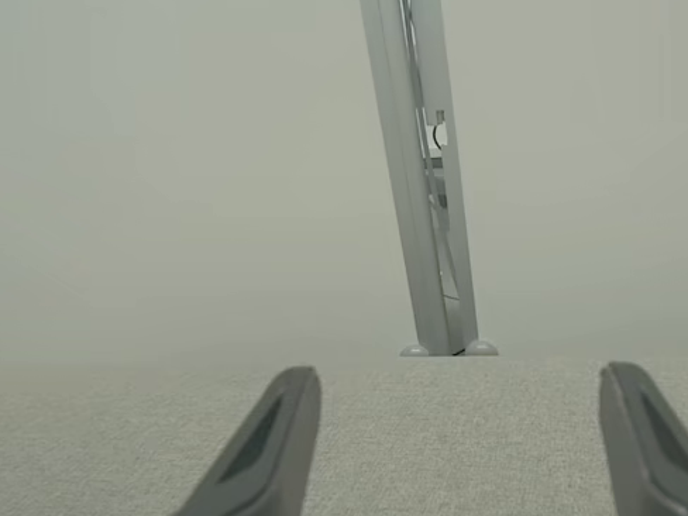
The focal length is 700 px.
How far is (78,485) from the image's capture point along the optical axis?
39.5 cm

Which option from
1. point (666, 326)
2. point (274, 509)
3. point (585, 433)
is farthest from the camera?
point (666, 326)

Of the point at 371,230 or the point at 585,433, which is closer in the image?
the point at 585,433

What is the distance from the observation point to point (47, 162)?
90.3 cm

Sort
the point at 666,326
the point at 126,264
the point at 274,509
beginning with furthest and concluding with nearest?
the point at 126,264, the point at 666,326, the point at 274,509

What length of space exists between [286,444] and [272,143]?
0.714 meters

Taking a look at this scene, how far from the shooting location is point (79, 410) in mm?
505

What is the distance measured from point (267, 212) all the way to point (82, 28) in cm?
27.4

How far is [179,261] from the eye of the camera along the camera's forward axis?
0.883 meters

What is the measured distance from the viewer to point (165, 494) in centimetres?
37.0

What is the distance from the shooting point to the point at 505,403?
0.398 metres

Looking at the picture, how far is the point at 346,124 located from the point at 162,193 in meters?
0.247

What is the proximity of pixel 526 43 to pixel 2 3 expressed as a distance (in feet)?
1.901

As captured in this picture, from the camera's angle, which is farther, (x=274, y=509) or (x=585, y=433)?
(x=585, y=433)

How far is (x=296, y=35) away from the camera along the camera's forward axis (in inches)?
29.01

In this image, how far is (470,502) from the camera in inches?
12.20

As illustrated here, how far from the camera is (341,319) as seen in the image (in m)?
0.829

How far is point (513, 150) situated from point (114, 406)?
437mm

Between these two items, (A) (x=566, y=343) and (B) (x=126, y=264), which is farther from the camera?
(B) (x=126, y=264)

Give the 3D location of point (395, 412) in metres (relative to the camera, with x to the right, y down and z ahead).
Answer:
(0.030, 0.093, 0.410)

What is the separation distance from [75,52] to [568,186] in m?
0.557

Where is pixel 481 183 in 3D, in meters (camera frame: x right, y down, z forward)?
(0.142, -0.077, 0.721)

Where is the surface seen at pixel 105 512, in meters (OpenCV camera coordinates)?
(-0.121, 0.130, 0.364)
